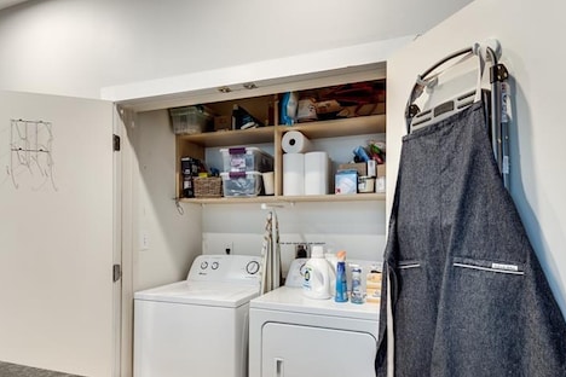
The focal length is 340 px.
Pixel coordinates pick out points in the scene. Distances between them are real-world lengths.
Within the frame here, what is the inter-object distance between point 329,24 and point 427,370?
4.73 feet

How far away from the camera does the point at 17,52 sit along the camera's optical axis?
7.57ft

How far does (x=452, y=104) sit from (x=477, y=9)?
0.89ft

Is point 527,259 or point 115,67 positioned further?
point 115,67

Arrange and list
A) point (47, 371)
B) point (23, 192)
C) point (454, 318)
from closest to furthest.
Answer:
point (47, 371) < point (454, 318) < point (23, 192)

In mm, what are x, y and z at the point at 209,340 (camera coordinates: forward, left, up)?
(1814, 404, -836)

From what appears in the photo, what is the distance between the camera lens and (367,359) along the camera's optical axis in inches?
59.9

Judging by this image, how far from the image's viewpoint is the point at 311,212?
2.40 metres

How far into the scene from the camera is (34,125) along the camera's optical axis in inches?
70.3

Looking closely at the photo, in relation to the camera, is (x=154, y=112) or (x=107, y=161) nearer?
(x=107, y=161)

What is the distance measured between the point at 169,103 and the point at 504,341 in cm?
184

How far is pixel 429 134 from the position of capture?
3.75ft

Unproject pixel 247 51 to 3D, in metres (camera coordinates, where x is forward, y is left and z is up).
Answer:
(1.73, 0.18, 0.67)

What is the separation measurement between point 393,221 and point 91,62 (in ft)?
6.49

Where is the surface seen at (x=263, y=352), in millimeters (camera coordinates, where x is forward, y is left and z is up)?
(1701, 104, -843)

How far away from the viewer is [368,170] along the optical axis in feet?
6.69

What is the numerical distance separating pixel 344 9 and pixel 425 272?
46.4 inches

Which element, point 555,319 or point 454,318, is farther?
point 454,318

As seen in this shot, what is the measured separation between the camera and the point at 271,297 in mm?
1844

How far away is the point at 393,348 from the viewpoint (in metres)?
1.24

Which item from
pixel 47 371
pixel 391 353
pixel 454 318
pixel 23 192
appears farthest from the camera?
pixel 23 192

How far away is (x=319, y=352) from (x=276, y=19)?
5.27 feet

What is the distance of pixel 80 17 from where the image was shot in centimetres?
213
